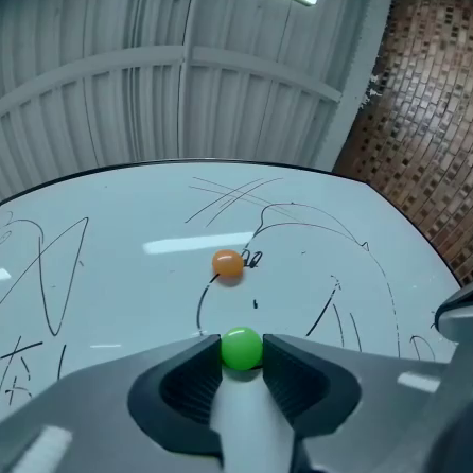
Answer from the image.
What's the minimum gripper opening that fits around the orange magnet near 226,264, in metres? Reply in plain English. The orange magnet near 226,264 is approximately 0.028 metres in width.
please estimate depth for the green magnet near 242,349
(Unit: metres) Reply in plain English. The camera is separated from the green magnet near 242,349 by 0.110 metres.
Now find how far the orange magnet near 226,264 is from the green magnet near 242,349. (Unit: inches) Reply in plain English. Measured in 3D, the distance from the green magnet near 242,349 to the orange magnet near 226,264 is 2.8 inches.
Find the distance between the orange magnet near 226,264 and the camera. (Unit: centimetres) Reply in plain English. Measured from the camera, the orange magnet near 226,264 is 14.2 centimetres away.
